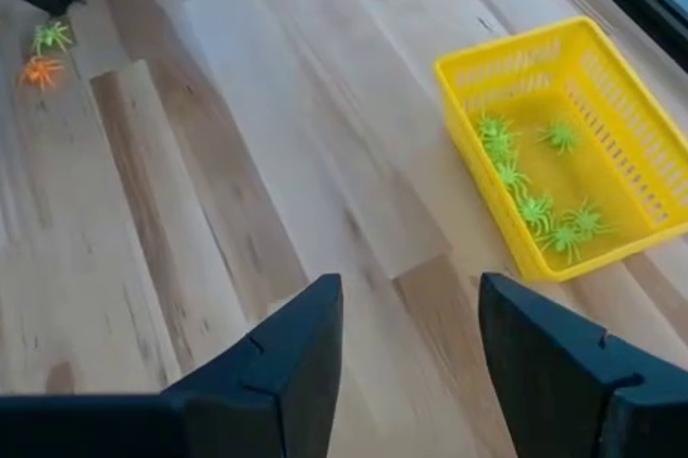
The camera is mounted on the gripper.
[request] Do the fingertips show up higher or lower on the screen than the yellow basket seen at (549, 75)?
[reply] lower
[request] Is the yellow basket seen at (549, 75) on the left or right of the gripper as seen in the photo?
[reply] right
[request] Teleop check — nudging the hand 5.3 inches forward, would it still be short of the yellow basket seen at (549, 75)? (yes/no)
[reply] yes
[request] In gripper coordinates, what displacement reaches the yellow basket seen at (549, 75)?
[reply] right 4.4 inches, then up 1.0 inches, then forward 10.1 inches
